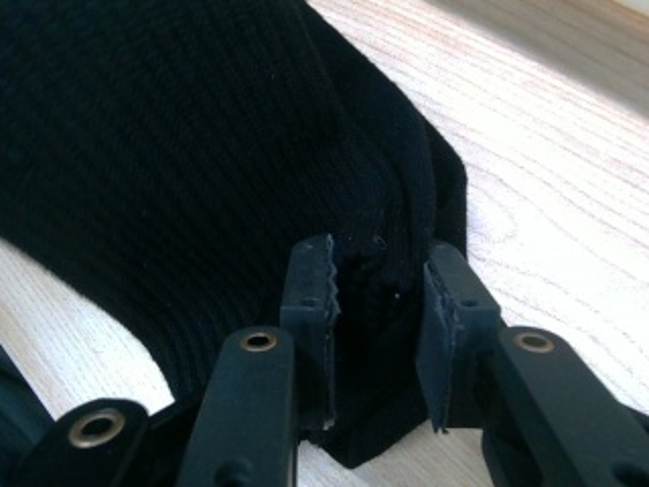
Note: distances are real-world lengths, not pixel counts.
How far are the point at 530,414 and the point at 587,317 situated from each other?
67 millimetres

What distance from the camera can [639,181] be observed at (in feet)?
0.36

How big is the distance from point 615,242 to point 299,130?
8.3cm

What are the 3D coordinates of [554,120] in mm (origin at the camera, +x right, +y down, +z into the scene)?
(63, -34, 119)

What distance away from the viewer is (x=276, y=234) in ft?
0.32

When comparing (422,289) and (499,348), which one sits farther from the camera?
(422,289)

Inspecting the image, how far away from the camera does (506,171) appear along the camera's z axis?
120 millimetres

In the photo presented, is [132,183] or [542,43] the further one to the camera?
[542,43]

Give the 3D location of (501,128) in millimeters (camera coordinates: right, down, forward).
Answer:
(50, -32, 123)

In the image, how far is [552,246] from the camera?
112mm

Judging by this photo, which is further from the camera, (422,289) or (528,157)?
(528,157)

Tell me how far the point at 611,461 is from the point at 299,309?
43mm

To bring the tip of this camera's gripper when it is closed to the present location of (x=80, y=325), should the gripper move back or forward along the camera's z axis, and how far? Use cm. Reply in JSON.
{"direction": "forward", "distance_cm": 3.4}

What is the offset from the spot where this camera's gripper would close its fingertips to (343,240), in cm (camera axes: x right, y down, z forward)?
(-0.7, -0.7, -2.0)

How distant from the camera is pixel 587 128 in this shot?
0.12 m

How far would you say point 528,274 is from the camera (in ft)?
0.37

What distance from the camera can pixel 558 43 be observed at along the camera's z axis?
0.406 feet

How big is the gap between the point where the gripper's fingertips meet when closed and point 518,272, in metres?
0.04

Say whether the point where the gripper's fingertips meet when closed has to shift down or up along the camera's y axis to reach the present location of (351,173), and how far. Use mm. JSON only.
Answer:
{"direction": "up", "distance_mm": 22}

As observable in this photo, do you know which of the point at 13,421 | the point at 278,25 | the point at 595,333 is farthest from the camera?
the point at 13,421

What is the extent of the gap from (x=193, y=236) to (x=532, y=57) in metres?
0.11

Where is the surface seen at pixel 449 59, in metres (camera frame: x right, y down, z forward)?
(0.038, -0.055, 0.132)

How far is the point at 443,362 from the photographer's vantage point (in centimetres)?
7.2

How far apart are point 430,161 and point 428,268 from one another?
2.5cm

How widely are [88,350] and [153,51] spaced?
4.13 inches

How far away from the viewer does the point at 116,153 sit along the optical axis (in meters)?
0.08

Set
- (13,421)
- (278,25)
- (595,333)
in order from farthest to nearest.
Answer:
(13,421), (595,333), (278,25)
